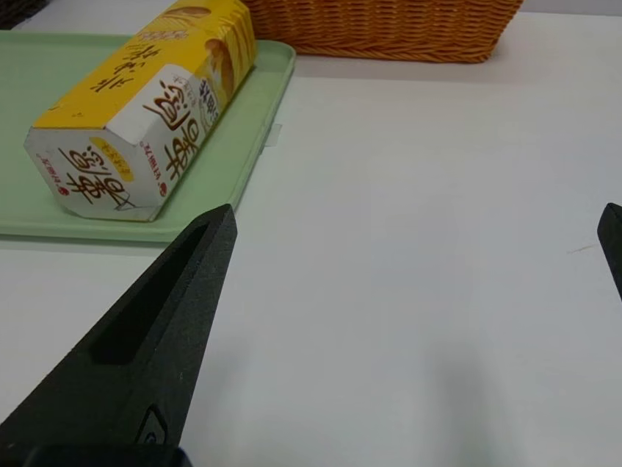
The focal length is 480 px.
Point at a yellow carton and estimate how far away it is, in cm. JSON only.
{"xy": [114, 140], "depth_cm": 23.2}
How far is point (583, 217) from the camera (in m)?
0.29
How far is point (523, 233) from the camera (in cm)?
27.7
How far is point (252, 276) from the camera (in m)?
0.25
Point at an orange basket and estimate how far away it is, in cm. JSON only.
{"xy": [431, 17], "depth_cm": 40.9}
